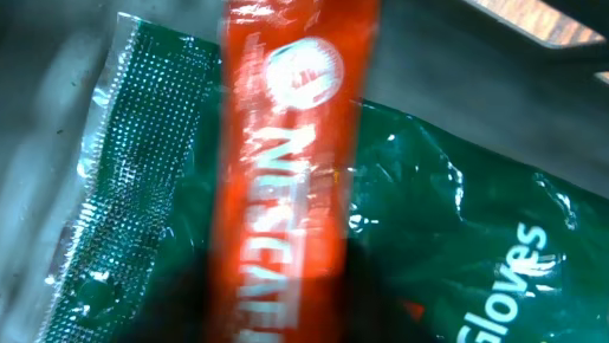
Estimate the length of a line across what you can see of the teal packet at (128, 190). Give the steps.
Real size ≈ 2.4 cm
Edges: (83, 178), (172, 203)
Size in pixels = sqrt((172 - 83)^2 + (203 - 178)^2) = 92 px
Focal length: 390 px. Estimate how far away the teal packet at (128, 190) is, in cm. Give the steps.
Distance = focal length * real size / size in pixels = 390 * 2.4 / 92 = 10.2 cm
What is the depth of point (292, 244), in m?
0.071
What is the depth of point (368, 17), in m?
0.072
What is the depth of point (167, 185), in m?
0.097
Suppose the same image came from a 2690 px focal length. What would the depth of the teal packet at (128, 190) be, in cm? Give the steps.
Distance = focal length * real size / size in pixels = 2690 * 2.4 / 92 = 70.2 cm
